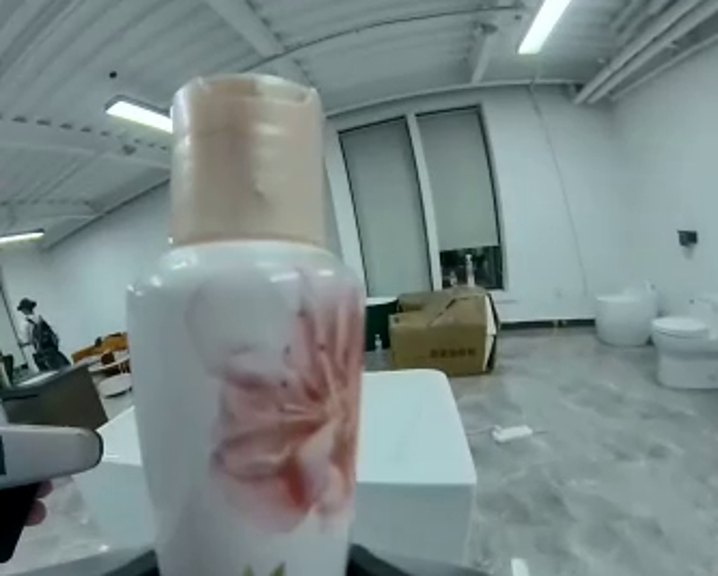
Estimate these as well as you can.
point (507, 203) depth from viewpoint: 404.0 centimetres
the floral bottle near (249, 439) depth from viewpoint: 5.2 centimetres
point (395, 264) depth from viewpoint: 439.8 centimetres
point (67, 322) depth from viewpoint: 504.4 centimetres
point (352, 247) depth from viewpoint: 438.6 centimetres
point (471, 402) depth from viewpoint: 226.9 centimetres
